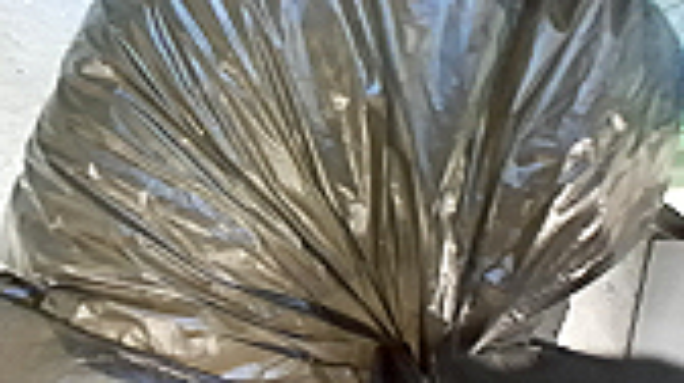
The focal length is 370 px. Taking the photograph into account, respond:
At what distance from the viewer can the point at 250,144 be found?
0.13 metres

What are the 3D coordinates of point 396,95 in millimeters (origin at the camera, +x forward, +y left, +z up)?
(120, -18, 31)

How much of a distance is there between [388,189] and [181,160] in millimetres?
74

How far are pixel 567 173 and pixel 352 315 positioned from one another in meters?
0.09

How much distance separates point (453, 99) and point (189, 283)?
0.11m

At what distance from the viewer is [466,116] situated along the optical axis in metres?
0.12

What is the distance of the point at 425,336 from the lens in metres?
0.12

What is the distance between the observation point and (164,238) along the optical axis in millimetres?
133

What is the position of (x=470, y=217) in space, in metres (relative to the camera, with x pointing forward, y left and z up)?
(0.122, -0.042, -0.009)

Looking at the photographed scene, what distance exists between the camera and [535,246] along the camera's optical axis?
0.13 m

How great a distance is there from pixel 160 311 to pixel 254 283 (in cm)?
3.9

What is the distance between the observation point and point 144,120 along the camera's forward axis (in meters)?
0.14

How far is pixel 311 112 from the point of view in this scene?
123mm

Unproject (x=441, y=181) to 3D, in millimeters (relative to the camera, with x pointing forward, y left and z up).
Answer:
(121, -33, 3)

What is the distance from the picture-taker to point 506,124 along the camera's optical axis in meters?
0.12

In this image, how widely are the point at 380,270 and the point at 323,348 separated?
0.114ft

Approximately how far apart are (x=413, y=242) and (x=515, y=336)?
2.11 inches

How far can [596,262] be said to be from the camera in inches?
5.37
